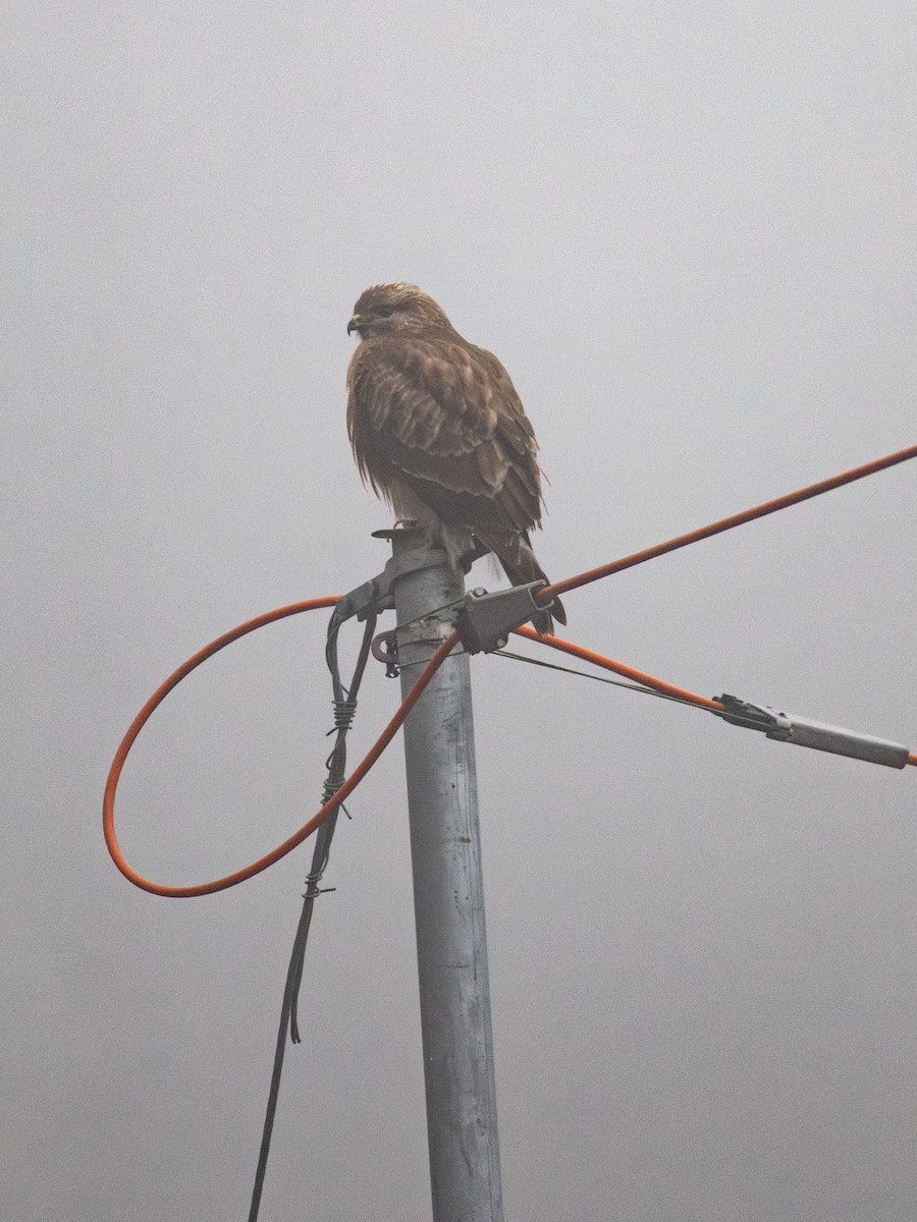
d(the cable clamp fitting seen at <811, 732>, the grey metal fitting seen at <495, 616>)	0.4 m.
larger in reality the looped orange cable seen at <316, 818> or the grey metal fitting seen at <495, 616>	The looped orange cable.
the grey metal fitting seen at <495, 616> depth estimate	1.6 m.
deeper of the cable clamp fitting seen at <811, 732> and the bird of prey seen at <442, 434>	The bird of prey.
approx. length of the thin black wire seen at <597, 678>	0.3 m.
camera-to-thin black wire seen at <597, 678> distance	1.7 m.
bigger in real life the cable clamp fitting seen at <811, 732> or the bird of prey seen at <442, 434>	The bird of prey.
